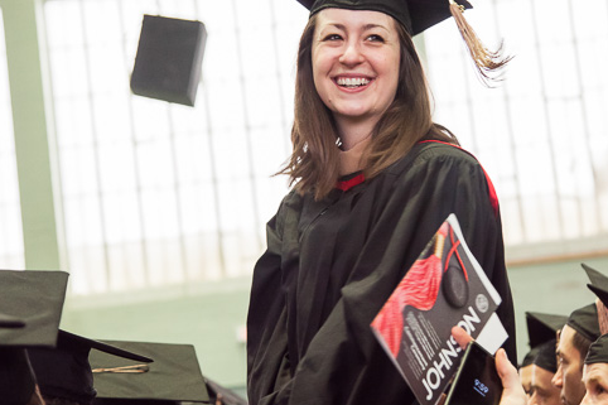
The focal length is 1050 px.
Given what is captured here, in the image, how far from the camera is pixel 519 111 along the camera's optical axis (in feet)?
34.6

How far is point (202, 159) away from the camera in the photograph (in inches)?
425

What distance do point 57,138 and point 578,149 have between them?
5.26 meters

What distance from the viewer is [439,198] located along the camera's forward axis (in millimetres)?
2445

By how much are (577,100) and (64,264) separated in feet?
17.6

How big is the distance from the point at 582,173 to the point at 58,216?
17.1 feet

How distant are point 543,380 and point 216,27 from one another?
695cm

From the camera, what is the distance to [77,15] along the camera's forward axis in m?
11.0

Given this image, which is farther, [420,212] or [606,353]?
[606,353]

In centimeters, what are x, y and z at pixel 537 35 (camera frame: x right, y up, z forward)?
(239, 170, 1062)

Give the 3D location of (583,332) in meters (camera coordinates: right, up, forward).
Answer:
(1.06, -0.50, 3.97)

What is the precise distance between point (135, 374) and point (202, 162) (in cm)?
677

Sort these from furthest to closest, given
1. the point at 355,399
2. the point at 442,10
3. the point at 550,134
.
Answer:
the point at 550,134, the point at 442,10, the point at 355,399

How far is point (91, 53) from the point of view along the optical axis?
35.8 ft

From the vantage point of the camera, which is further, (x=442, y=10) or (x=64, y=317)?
(x=64, y=317)

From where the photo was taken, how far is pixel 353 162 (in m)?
2.73

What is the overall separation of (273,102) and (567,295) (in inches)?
140

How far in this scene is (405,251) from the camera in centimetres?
240

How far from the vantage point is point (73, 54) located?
10913 millimetres

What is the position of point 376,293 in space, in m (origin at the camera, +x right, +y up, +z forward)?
(0.16, -0.20, 2.33)

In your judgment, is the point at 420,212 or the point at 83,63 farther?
the point at 83,63

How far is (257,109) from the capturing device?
10.8 meters

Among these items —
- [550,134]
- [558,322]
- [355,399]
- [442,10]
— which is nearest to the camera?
[355,399]
